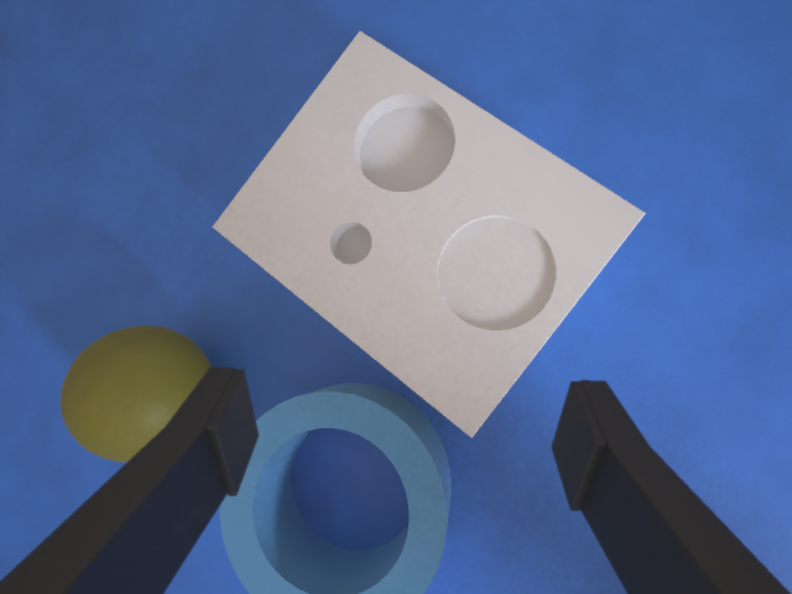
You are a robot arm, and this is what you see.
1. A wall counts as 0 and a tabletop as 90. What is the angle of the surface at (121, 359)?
54 deg
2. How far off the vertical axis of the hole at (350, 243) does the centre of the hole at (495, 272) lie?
68 millimeters
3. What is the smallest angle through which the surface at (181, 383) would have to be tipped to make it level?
66 deg
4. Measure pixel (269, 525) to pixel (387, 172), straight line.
187 millimeters
